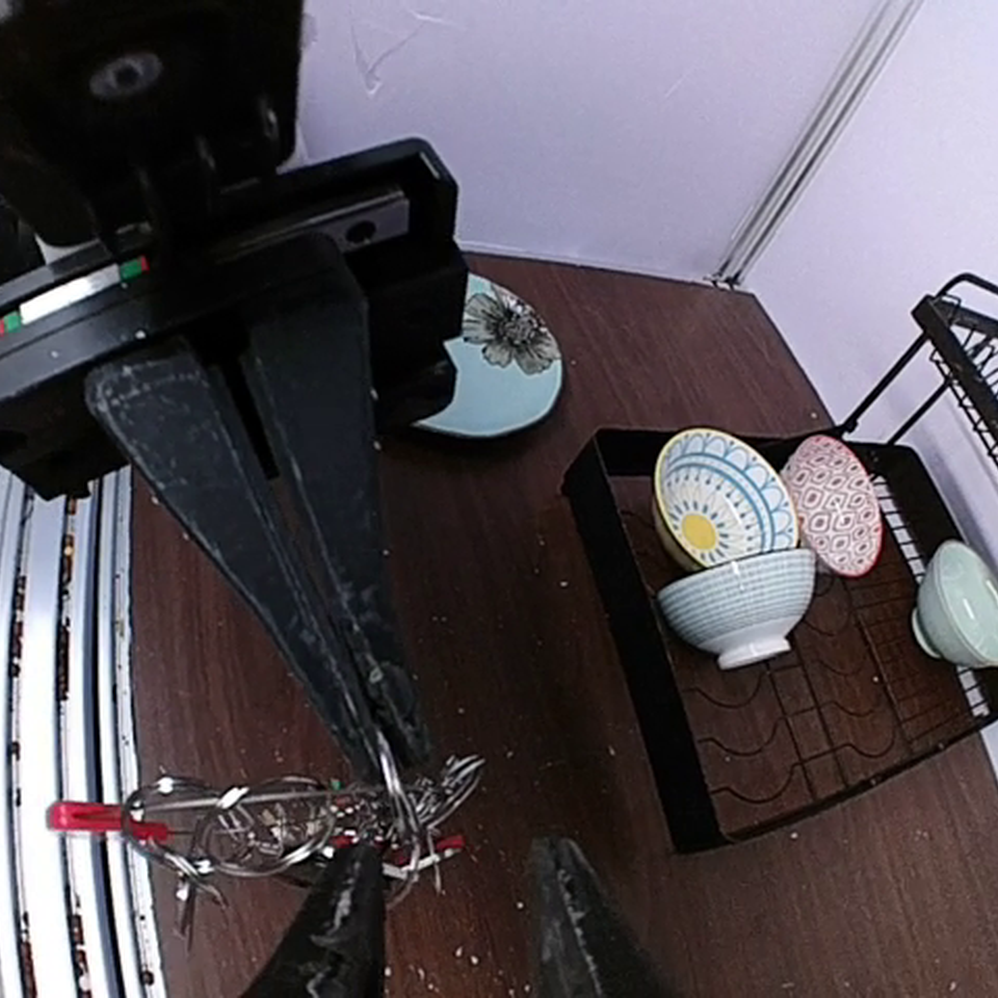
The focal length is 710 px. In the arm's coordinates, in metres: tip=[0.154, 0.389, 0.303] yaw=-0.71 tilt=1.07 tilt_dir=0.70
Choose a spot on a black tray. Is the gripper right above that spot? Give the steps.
Black tray: at (645, 687)
Where the gripper would land: (300, 919)
Gap right in the picture ≈ 0.197 m
Gap up in the picture ≈ 0.138 m
Picture right, in the arm's axes = (cos(yaw), sin(yaw)) = (cos(-0.71), sin(-0.71)) = (0.758, -0.652)
Picture up, in the arm's axes = (-sin(yaw), cos(yaw)) = (0.652, 0.758)
Move = gap right × picture right + gap up × picture up = 0.197 × (0.758, -0.652) + 0.138 × (0.652, 0.758) = (0.239, -0.024) m
Target = tip + move = (0.154, 0.389) + (0.239, -0.024) = (0.393, 0.365) m
Distance to move = √(0.239² + (-0.024)²) = 0.240 m
Lined up (within 0.02 m)? 0.240 ≥ 0.02, so no
